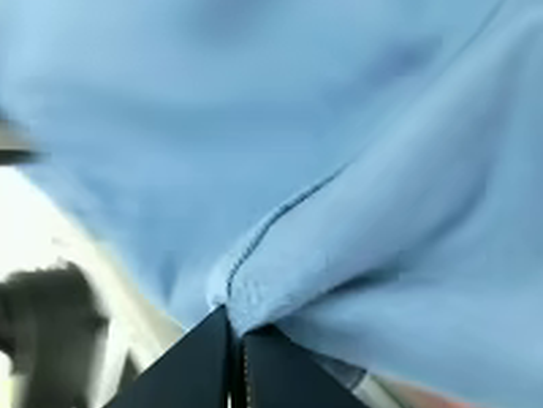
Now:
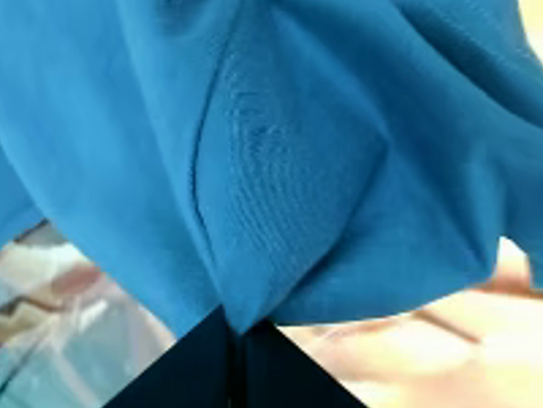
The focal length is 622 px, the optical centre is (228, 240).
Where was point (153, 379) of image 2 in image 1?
on the gripper
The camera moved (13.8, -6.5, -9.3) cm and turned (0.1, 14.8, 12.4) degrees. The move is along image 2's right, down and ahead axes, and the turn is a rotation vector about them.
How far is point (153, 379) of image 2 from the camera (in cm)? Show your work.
Same point in image 1: it moves with the camera, so can't triangulate
Estimated depth ≈ 14.0 cm
